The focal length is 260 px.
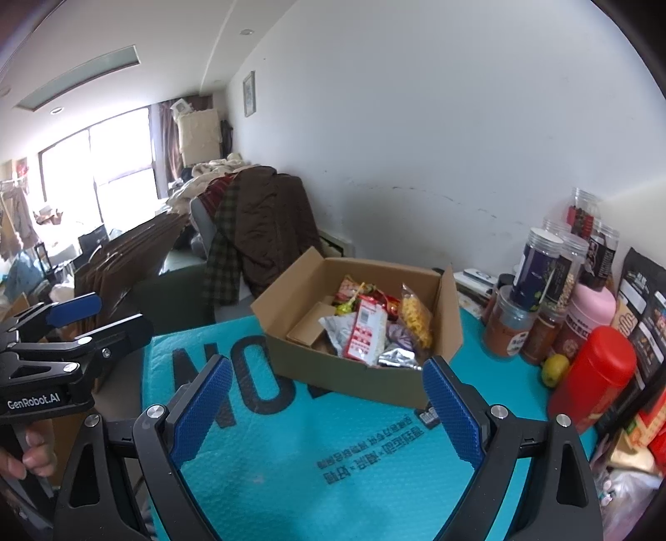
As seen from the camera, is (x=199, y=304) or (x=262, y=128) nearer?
(x=199, y=304)

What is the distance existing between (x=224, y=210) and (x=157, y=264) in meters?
0.618

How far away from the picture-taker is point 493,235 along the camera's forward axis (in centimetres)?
51.1

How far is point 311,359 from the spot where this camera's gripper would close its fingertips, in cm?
19.4

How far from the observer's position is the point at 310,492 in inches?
8.52

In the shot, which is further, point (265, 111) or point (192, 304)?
point (265, 111)

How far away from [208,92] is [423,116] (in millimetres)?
3075

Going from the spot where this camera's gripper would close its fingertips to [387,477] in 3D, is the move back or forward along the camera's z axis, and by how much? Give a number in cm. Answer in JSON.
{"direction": "forward", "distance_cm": 9.9}

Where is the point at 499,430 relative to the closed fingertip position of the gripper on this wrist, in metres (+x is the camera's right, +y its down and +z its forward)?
(0.054, 0.010, -0.071)

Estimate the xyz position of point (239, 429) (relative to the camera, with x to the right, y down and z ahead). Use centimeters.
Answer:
(-11.9, 19.3, 28.6)

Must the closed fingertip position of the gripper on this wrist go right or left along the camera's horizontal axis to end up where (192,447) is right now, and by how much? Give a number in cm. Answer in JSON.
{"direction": "left", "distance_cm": 4.9}

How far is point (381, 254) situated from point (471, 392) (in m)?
0.859

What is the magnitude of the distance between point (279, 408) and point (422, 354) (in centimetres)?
22.0

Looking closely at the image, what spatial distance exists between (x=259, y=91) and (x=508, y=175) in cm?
178.9

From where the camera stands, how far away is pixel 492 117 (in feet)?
1.289

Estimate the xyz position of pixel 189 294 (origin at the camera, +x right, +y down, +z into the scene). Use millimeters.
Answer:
(-614, 47, 1012)

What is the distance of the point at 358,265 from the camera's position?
49.3 centimetres

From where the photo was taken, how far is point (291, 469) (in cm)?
24.2

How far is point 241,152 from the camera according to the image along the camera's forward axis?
222.3cm

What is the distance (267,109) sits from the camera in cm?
141.2

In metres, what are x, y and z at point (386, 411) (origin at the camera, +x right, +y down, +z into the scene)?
(0.079, 0.172, 0.310)

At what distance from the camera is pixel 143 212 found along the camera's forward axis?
9.301 ft

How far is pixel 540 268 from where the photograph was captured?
266 millimetres

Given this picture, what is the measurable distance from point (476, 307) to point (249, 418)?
1.625 ft

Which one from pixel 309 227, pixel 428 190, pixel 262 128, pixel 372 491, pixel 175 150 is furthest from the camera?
pixel 175 150

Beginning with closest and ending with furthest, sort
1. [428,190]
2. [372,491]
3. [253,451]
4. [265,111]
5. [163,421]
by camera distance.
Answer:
[163,421]
[372,491]
[253,451]
[428,190]
[265,111]

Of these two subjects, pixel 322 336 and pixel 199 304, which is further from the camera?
pixel 199 304
